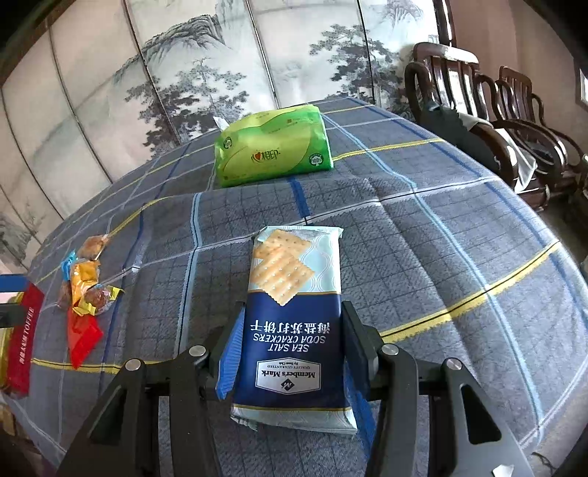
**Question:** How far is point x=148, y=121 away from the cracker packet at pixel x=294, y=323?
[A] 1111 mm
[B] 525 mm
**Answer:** A

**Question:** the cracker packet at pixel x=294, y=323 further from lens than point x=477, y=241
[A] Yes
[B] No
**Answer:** B

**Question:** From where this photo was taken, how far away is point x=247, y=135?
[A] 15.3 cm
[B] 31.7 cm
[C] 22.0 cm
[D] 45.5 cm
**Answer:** C

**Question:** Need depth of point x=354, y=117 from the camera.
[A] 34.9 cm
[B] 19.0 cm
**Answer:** A

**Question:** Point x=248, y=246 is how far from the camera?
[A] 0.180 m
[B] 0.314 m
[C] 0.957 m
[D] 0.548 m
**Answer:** A

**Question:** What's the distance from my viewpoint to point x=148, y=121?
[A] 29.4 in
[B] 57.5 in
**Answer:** A

